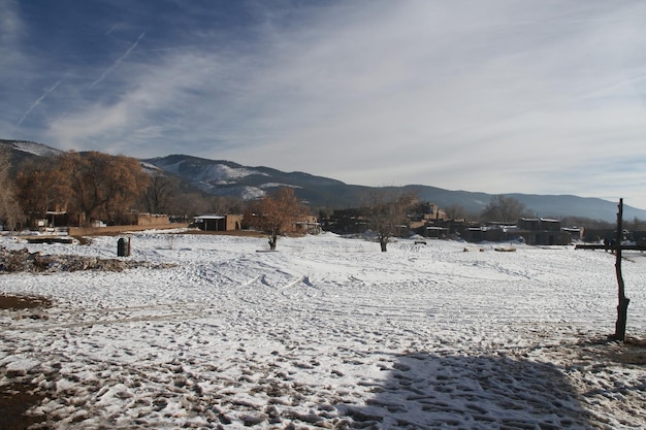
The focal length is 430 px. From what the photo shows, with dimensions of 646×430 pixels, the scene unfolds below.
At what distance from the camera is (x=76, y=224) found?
212 ft

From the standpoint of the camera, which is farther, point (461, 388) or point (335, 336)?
point (335, 336)

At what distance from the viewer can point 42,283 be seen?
18234mm

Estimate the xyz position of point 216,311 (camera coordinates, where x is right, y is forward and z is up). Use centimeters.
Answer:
(-339, 1373, -308)

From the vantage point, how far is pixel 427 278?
2520 centimetres

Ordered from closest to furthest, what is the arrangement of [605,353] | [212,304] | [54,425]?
[54,425] → [605,353] → [212,304]

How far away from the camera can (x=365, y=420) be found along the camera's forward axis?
226 inches

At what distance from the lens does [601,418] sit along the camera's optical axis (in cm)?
587

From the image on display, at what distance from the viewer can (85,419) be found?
552cm

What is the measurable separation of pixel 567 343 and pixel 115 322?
1116 cm

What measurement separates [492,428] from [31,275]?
2177 cm

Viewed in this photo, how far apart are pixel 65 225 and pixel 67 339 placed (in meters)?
66.0

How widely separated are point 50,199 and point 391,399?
7059cm

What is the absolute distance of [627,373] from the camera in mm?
7570

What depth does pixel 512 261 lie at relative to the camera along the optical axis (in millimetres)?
42406

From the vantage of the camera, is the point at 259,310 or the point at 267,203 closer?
the point at 259,310

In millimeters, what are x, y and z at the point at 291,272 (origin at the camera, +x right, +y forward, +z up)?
(-1642, 22578, -3015)

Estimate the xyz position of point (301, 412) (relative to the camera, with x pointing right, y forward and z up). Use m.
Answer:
(-0.29, 5.86, -2.68)

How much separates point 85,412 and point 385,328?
25.1ft

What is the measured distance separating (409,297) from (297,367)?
36.8ft

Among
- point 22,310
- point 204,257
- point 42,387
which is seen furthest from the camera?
point 204,257

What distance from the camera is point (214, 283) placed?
20.4m
